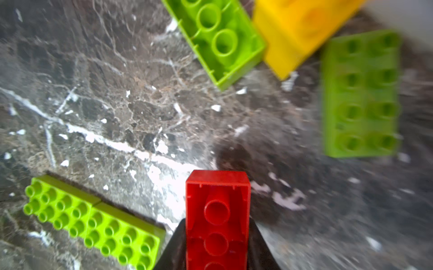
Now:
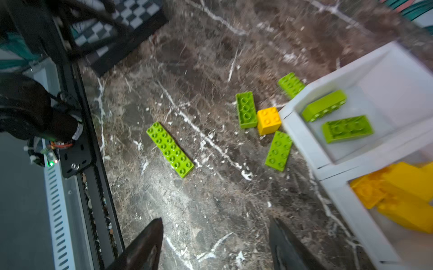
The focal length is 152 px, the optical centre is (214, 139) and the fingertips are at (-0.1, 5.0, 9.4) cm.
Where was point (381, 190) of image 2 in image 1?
out of view
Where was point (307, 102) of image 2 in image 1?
out of view
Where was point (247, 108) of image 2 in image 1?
[212, 18]
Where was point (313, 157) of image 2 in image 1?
out of view
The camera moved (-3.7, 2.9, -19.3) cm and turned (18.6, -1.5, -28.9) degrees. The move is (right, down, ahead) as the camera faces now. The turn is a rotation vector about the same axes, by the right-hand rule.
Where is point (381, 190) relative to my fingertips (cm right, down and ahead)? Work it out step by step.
In image 1: out of view, so can't triangulate
Depth ~ 21.5 cm
Right of the camera ~ 23.7 cm
Down from the camera ~ 6.6 cm
From the fingertips = (right, down, depth) - fingertips = (23.7, 6.6, 21.5) - (-0.1, 5.0, 9.4) = (23.8, 1.6, 12.1) cm
Between the fingers? no
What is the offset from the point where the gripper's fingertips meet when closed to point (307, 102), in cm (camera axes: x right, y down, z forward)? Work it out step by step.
In image 1: out of view, so can't triangulate
Depth ~ 25.8 cm
Right of the camera ~ 15.8 cm
Down from the camera ~ -5.9 cm
From the fingertips = (right, down, depth) - fingertips = (15.8, -5.9, 25.8) - (-0.1, 5.0, 9.4) = (15.9, -10.9, 16.4) cm
Between the fingers? no
